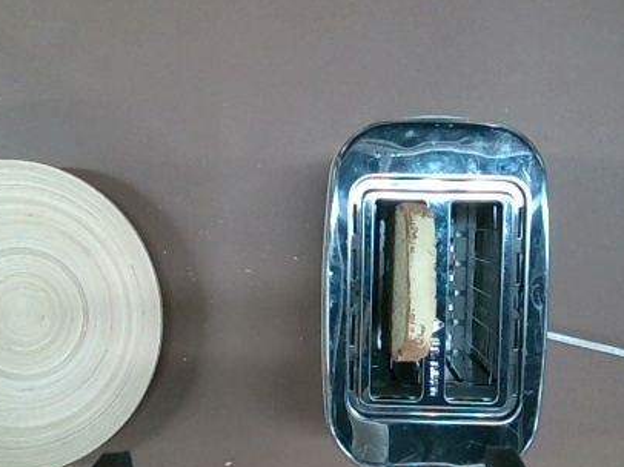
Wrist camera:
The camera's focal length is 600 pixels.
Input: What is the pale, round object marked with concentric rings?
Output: A wooden-looking plate or board
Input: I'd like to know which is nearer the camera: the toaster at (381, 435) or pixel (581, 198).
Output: That would be the toaster at (381, 435).
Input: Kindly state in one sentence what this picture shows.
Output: The picture shows, from above, a shiny metal toaster with a slice of bread in one of its two slots, beside a round, pale plate or board that is partly out of view.
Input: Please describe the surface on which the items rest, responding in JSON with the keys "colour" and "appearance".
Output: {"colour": "greyish brown", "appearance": "plain and flat, with a few scattered crumbs"}
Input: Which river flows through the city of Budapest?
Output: The Danube flows through Budapest.
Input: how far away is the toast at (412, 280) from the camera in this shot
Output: It's about 39.2 cm away.
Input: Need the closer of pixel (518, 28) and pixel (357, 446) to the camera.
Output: Pixel (357, 446), by the look of it.
